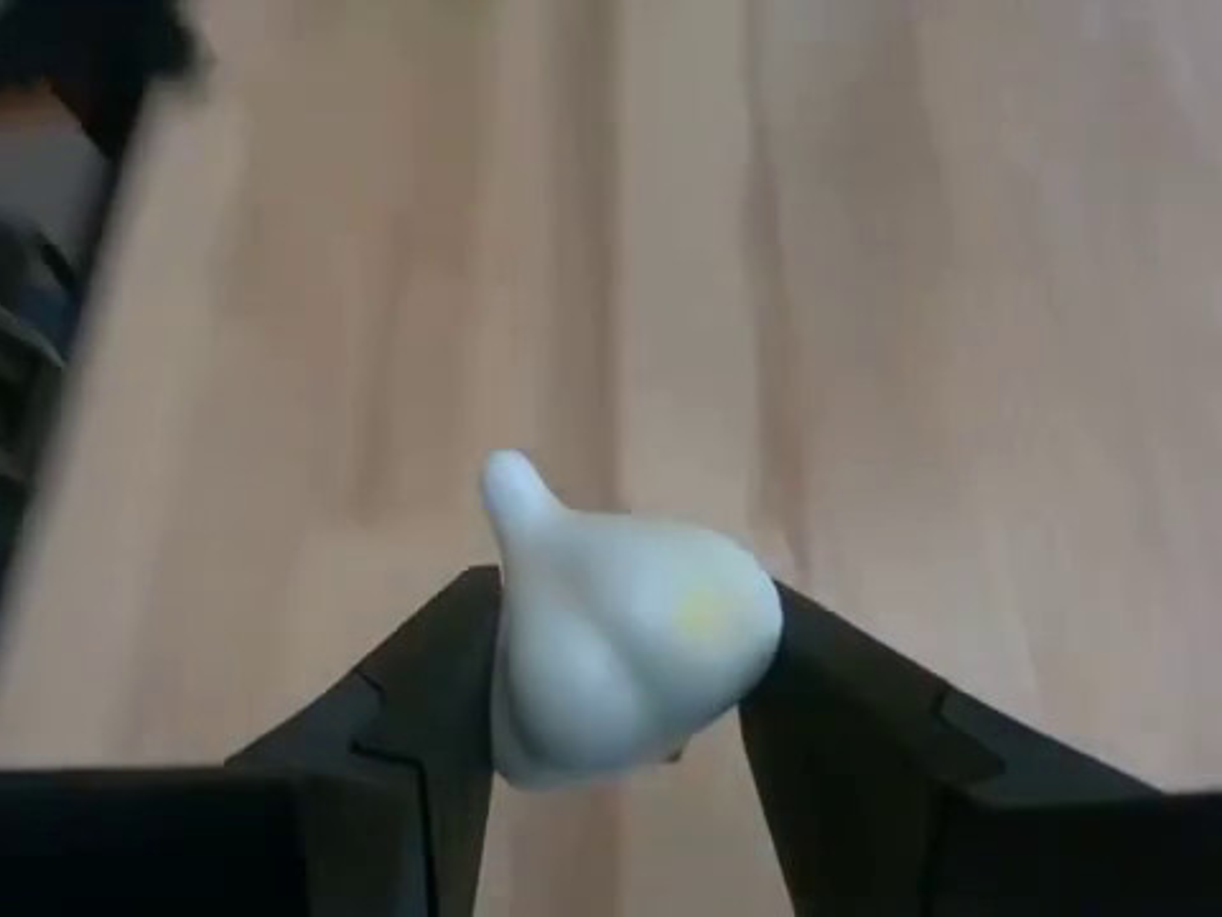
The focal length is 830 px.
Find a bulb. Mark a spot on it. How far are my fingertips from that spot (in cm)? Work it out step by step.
Where the fingertips would meet: pixel (632, 604), depth ≈ 10.9 cm
Bulb: pixel (612, 635), depth ≈ 8.4 cm
Ahead = object depth - fingertip depth = 8.4 - 10.9 = -2.5 cm
Right of the fingertips ≈ -0.4 cm
Down from the fingertips ≈ -0.1 cm
Straight-line distance = √(ahead² + right² + down²) = √((-2.5)² + (-0.4)² + (-0.1)²) = 2.5 cm
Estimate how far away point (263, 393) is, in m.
0.255
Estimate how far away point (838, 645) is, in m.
0.083
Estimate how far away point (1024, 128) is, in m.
0.236
